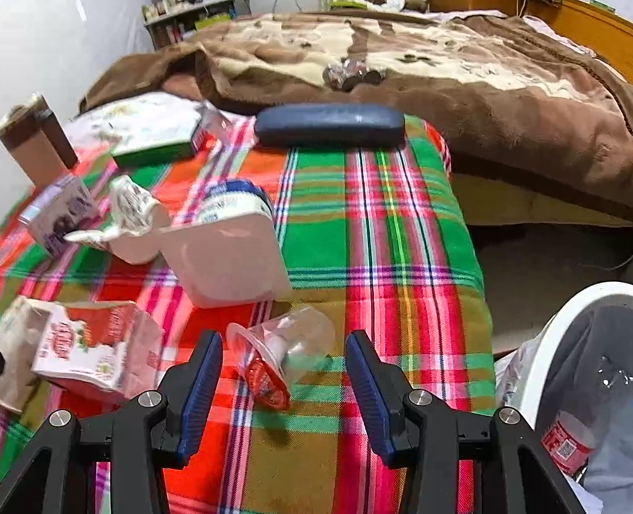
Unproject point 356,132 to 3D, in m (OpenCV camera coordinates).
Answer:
(0.039, -0.113, 0.271)

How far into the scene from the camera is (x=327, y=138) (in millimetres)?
276

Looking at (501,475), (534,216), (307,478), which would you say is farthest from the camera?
(534,216)

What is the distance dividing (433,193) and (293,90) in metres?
0.412

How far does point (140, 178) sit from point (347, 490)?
32.9 centimetres

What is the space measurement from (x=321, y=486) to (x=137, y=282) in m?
0.174

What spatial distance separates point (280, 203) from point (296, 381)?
0.454ft

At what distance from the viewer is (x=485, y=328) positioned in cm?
15.8

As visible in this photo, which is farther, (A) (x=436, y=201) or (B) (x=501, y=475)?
(A) (x=436, y=201)

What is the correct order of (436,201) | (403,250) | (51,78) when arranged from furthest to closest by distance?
(51,78) → (436,201) → (403,250)

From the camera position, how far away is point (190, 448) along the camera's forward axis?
0.064 m

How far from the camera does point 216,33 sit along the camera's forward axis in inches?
42.54

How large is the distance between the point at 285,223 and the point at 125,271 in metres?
0.125

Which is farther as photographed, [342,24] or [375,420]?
[342,24]

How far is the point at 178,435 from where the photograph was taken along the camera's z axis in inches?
2.49

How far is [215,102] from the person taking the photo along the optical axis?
1.761ft

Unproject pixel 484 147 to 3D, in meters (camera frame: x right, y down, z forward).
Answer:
(0.291, -0.183, 0.457)

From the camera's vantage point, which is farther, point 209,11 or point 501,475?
point 209,11

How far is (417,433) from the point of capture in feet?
0.227

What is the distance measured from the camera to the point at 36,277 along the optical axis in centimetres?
20.6

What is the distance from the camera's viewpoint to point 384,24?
105.9 centimetres

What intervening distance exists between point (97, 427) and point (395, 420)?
7.9cm

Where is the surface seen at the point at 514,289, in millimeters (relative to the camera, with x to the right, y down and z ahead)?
(536, 83, 721)
